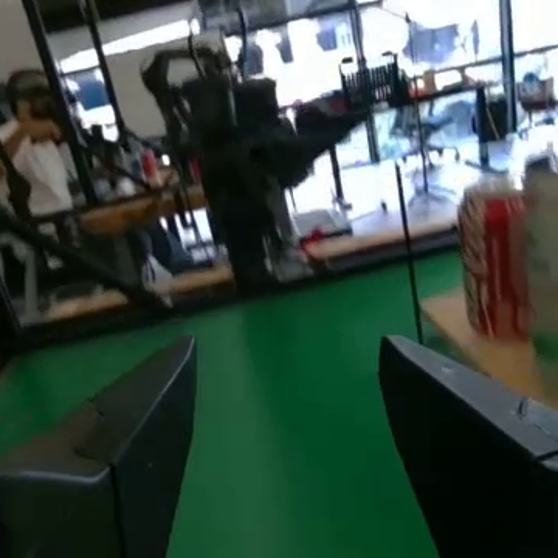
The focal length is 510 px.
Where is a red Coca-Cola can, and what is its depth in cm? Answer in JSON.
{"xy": [492, 208], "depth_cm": 36.9}
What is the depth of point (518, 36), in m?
3.285
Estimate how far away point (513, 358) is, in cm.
37.9
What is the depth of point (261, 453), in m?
0.414
